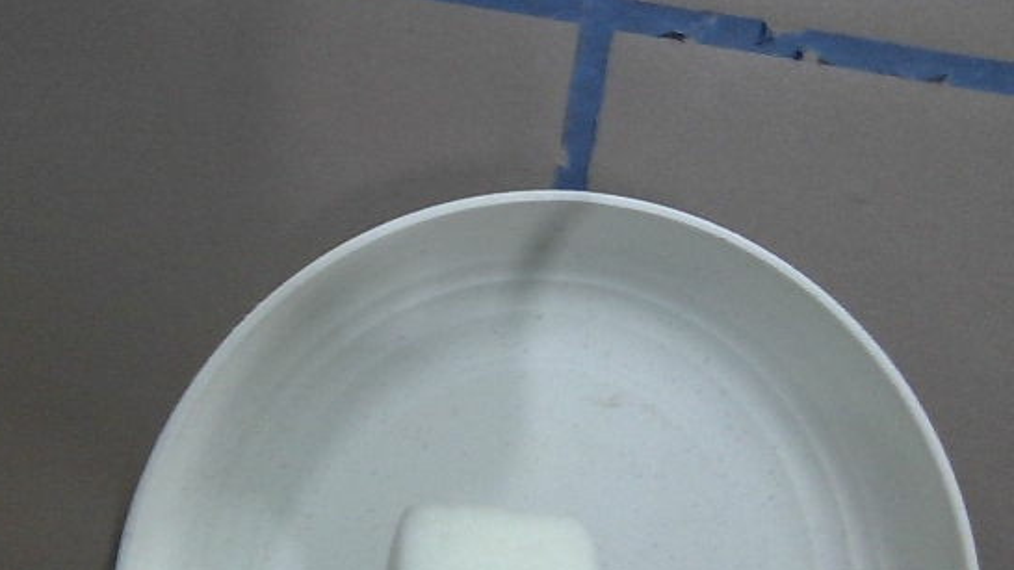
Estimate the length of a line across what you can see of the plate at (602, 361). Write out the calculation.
True size ≈ 19.0 cm
Edges: (151, 459), (946, 459)
Size in pixels = 946 − 151 = 795 px
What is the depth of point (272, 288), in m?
0.24
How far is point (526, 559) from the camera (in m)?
0.15
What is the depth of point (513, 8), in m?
0.25
